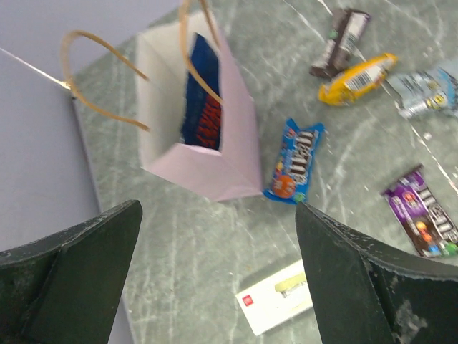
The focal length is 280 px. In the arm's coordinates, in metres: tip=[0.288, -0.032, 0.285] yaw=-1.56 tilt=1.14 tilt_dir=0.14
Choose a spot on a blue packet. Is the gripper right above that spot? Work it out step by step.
Blue packet: pixel (288, 188)
Where the gripper would land: (286, 232)
Gap right in the image ≈ 0.008 m
Gap up in the image ≈ 0.060 m
Image right, in the arm's axes = (cos(yaw), sin(yaw)) = (cos(-1.56), sin(-1.56)) = (0.011, -1.000)
Image up, in the arm's axes = (-sin(yaw), cos(yaw)) = (1.000, 0.011)
Move = gap right × image right + gap up × image up = 0.008 × (0.011, -1.000) + 0.060 × (1.000, 0.011) = (0.060, -0.007) m
New position = tip + move = (0.288, -0.032) + (0.060, -0.007) = (0.348, -0.039) m
Length of the move = √(0.060² + (-0.007)²) = 0.060 m
Lined up (within 0.02 m)? 0.060 ≥ 0.02, so no
